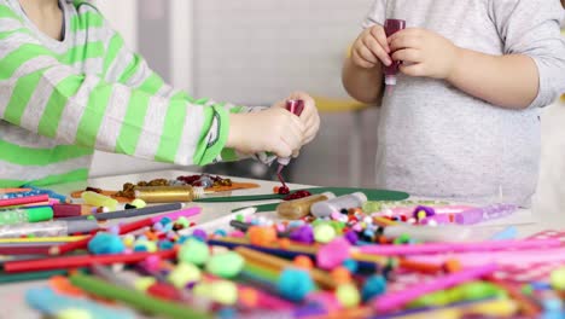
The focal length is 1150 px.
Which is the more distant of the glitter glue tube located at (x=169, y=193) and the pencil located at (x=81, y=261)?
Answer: glitter glue tube
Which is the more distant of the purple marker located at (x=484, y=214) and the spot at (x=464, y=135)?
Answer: spot at (x=464, y=135)
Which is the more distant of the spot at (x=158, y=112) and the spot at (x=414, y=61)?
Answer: spot at (x=414, y=61)
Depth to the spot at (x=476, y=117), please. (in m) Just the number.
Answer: 1.7
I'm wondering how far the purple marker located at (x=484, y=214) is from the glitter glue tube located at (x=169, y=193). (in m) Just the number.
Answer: 0.4
